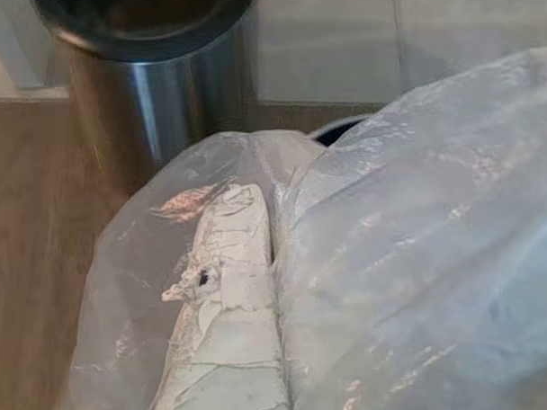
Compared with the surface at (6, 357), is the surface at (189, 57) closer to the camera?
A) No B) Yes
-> B
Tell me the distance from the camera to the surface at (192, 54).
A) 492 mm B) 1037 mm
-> A
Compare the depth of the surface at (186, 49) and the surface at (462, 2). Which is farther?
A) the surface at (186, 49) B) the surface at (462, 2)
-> B
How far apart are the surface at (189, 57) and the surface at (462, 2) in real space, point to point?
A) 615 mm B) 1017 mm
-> A
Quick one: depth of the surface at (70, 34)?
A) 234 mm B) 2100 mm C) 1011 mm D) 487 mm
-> D
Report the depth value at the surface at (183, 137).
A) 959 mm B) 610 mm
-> B
